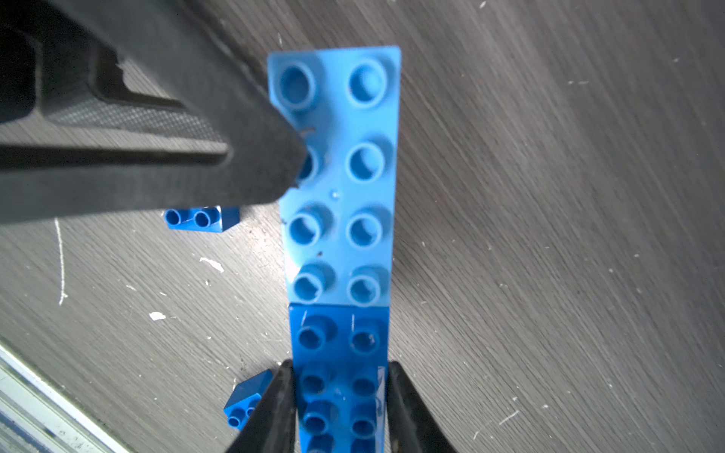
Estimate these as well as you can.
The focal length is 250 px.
the small blue brick at [247, 392] distance from fingertips (centimetres):
11
